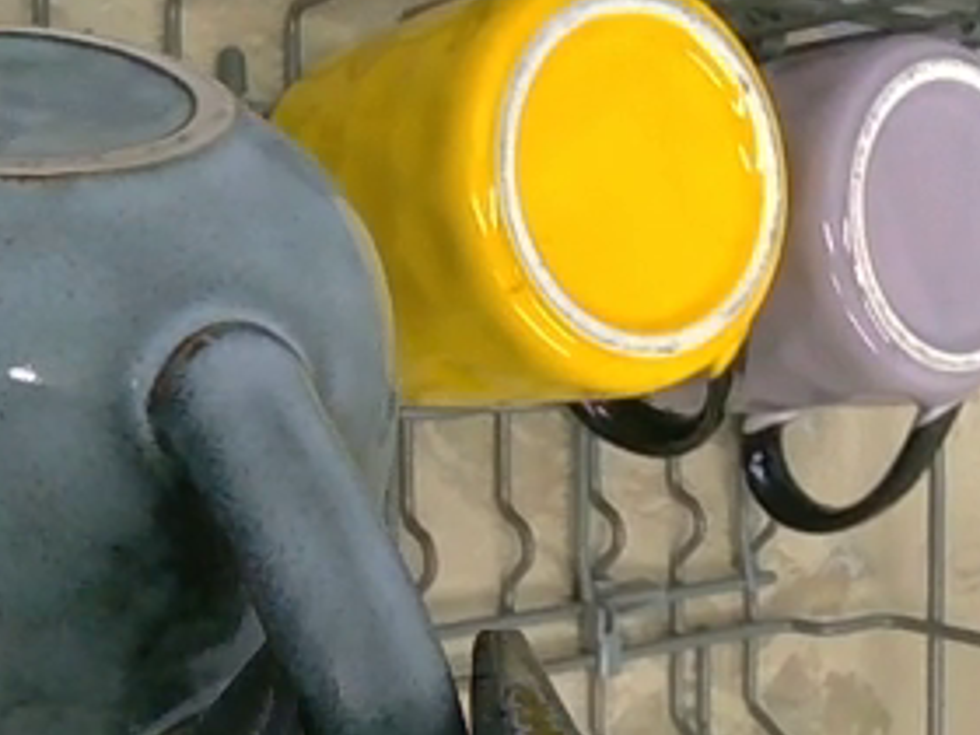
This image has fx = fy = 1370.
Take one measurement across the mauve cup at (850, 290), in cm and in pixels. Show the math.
True span ≈ 12.5 cm
Opposite edges: (750, 482), (973, 57)
Apparent span = sqrt((973 - 750)^2 + (482 - 57)^2) = 480 px
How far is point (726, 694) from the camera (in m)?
0.405
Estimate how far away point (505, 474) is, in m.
0.354
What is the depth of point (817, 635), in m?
0.424
